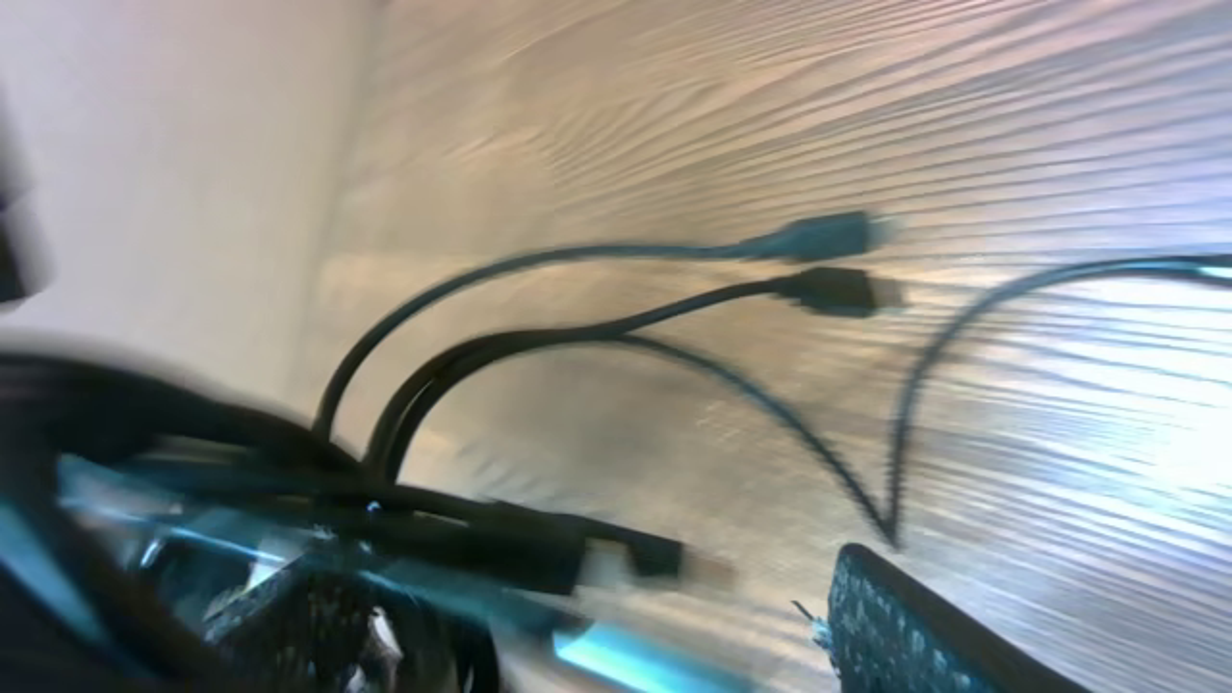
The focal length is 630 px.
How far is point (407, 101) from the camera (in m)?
0.770
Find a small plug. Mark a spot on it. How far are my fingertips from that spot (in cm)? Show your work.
Where the fingertips would meet: at (610, 572), depth ≈ 9.5 cm
Small plug: at (844, 291), depth ≈ 31.3 cm
Forward = object depth - fingertip depth = 31.3 - 9.5 = 21.8 cm
Right of the fingertips ≈ 11.7 cm
Down from the fingertips ≈ -6.1 cm
Distance = √(forward² + right² + down²) = √(21.8² + 11.7² + (-6.1)²) = 25.5 cm
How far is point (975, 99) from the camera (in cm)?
28.4
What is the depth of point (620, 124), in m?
0.463
